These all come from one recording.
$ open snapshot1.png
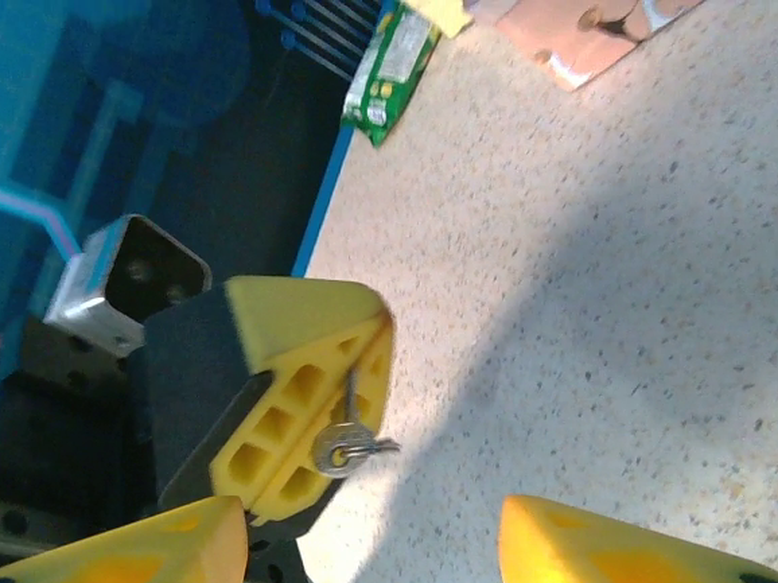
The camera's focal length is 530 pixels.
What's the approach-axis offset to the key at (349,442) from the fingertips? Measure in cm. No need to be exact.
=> 4 cm
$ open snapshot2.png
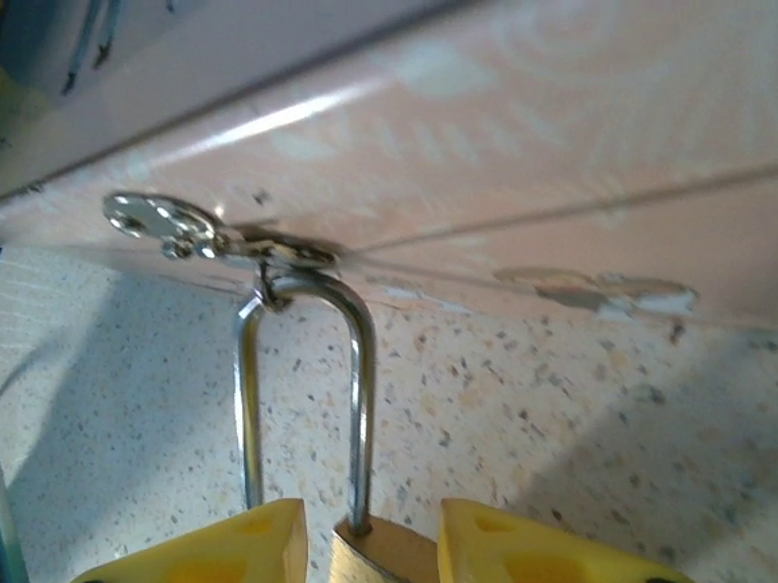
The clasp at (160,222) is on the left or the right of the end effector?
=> left
